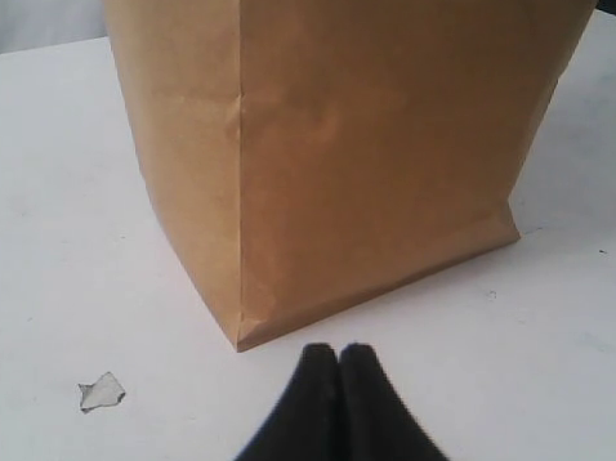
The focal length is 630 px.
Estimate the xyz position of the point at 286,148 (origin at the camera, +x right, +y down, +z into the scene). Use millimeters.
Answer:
(-9, -35, 273)

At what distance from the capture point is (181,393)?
312 millimetres

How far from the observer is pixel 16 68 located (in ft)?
2.087

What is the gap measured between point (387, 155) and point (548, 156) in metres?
0.268

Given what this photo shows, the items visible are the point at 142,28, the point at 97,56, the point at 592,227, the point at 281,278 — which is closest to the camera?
the point at 142,28

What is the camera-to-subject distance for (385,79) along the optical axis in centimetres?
27.0

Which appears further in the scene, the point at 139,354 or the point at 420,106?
the point at 139,354

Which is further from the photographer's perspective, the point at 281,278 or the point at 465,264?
the point at 465,264

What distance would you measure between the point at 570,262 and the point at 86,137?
379 millimetres

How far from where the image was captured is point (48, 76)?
24.54 inches

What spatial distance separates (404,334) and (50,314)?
0.632 feet

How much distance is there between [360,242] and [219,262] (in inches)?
2.89

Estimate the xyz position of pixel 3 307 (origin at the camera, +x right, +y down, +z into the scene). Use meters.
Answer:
(-0.166, 0.042, 0.356)

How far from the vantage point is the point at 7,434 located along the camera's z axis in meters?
0.290

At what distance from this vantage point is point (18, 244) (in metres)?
0.403

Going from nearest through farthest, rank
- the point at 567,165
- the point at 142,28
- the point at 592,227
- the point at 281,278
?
the point at 142,28, the point at 281,278, the point at 592,227, the point at 567,165

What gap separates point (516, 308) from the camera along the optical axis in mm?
366

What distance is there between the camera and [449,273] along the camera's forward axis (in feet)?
1.287

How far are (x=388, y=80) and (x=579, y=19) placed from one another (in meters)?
0.108

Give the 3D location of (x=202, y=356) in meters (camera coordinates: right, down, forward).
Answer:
(-0.054, 0.065, 0.332)

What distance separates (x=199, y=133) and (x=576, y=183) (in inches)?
12.59

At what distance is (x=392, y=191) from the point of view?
1.051ft

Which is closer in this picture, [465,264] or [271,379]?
[271,379]
